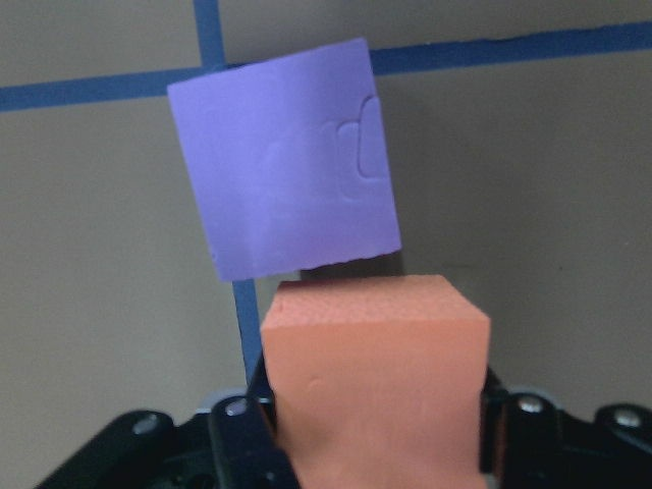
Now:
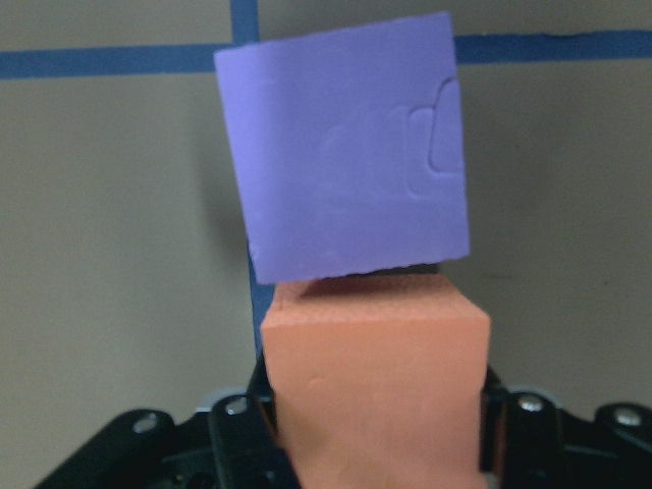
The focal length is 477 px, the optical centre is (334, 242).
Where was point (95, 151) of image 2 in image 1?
[89, 169]
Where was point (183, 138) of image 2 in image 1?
[165, 153]
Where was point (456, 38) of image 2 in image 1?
[403, 48]
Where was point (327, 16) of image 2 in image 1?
[284, 37]
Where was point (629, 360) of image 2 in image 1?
[590, 339]
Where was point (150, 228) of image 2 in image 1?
[141, 236]
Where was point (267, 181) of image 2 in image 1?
[220, 193]
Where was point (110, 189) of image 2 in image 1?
[104, 203]
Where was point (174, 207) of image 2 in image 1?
[161, 216]
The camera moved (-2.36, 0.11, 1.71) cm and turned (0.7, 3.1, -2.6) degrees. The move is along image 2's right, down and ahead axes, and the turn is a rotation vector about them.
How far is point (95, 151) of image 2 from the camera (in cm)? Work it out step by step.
Match in image 1: (89, 169)
Lens distortion: small
With the camera's turn undone = (89, 169) rotated by (-0.7, -3.1, 2.6) degrees = (60, 161)
Shift in x = 60 - 95 = -35 px
Pixels from centre = 60 - 334 = -274 px
Depth = (focal length · move right - pixels from centre · move ahead) / shift = (477 · (-2.36) - (-274) · 1.71) / (-35) = (-1125.72 - (-468.54)) / (-35) = -657.18 / (-35) = 18.8 cm
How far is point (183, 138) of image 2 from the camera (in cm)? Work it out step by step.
Match in image 1: (165, 153)
Lens distortion: small
With the camera's turn undone = (165, 153) rotated by (-0.7, -3.1, 2.6) degrees = (140, 149)
Shift in x = 140 - 183 = -43 px
Pixels from centre = 140 - 334 = -194 px
Depth = (focal length · move right - pixels from centre · move ahead) / shift = (477 · (-2.36) - (-194) · 1.71) / (-43) = (-1125.72 - (-331.74)) / (-43) = -793.98 / (-43) = 18.5 cm
